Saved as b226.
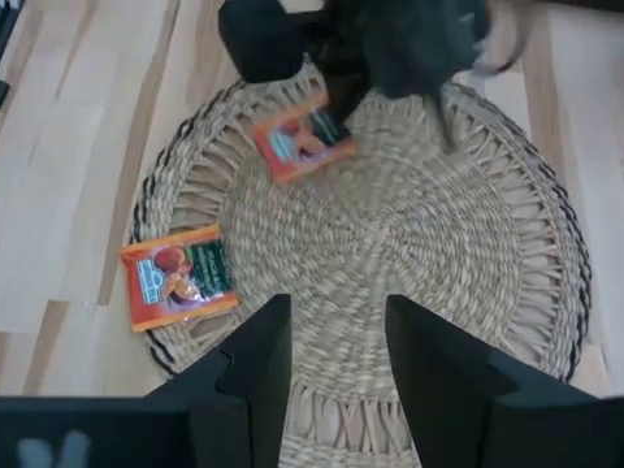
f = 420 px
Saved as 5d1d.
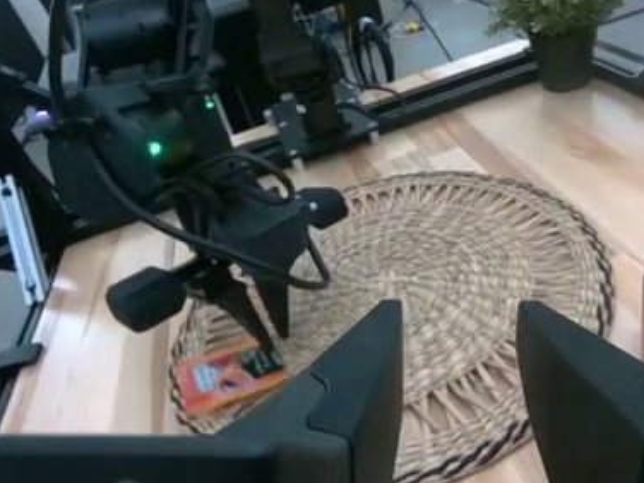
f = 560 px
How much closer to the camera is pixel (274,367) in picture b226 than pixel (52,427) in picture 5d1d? 408 mm
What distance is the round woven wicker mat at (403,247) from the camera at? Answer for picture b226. 346 mm
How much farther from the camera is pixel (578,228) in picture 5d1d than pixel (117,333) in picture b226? 167 mm
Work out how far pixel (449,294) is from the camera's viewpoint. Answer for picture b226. 338 mm
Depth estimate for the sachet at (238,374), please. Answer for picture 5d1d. 449 mm
